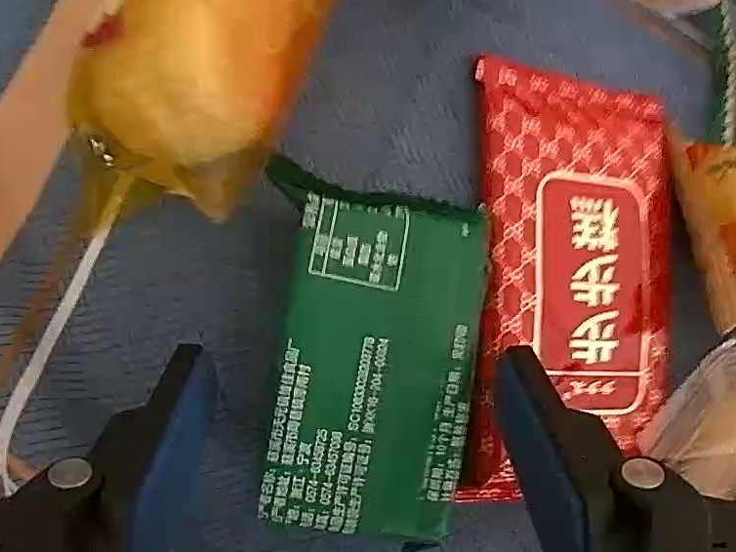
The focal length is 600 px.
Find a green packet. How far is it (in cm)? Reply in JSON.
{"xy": [379, 365], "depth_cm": 14.3}
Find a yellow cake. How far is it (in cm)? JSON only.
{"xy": [208, 14], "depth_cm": 12.4}
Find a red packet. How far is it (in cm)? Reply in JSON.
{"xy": [574, 248], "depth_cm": 17.5}
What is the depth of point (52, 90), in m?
0.18
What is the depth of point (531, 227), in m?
0.18
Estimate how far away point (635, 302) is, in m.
0.17
